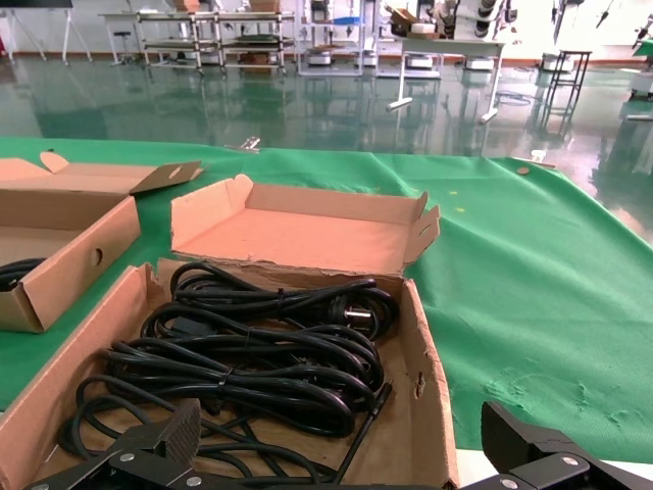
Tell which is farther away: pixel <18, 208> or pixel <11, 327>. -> pixel <18, 208>
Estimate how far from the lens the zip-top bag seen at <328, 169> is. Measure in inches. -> zip-top bag not visible
